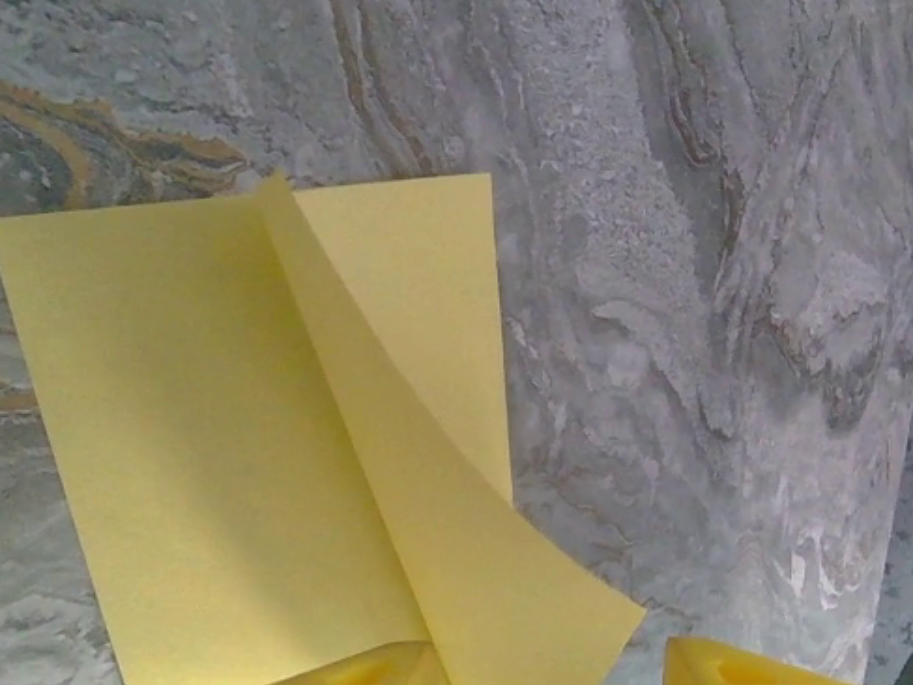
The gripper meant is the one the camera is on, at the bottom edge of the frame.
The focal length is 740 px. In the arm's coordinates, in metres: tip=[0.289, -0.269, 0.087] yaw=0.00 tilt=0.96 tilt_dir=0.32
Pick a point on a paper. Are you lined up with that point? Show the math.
Paper: pixel (268, 534)
Going straight down, the gripper lands at: (234, 550)
Gap right in the picture: about 0.007 m
Gap up in the picture: about 0.001 m
Picture right, in the arm's axes = (cos(yaw), sin(yaw)) = (cos(0.00), sin(0.00)) = (1.000, 0.000)
Picture up, in the arm's axes = (-sin(yaw), cos(yaw)) = (0.000, 1.000)
Move = gap right * picture right + gap up * picture up = 0.007 * (1.000, 0.000) + 0.001 * (0.000, 1.000) = (0.007, 0.001) m
New position = tip + move = (0.289, -0.269) + (0.007, 0.001) = (0.296, -0.268) m
Distance to move = sqrt(0.007^2 + 0.001^2) = 0.007 m
Lined up (within 0.02 m)? 0.007 < 0.02, so yes
